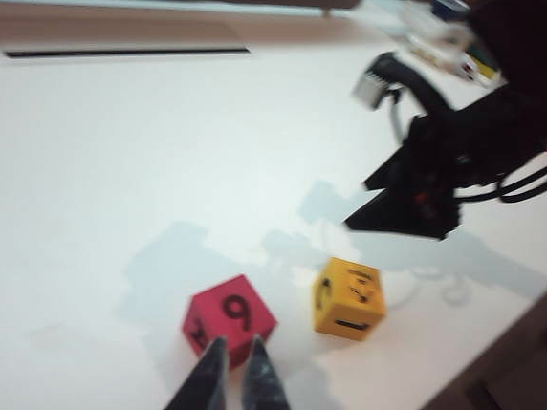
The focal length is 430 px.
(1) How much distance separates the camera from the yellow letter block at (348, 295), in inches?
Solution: 15.1 inches
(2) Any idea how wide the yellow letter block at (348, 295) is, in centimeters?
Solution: 7.1 centimeters
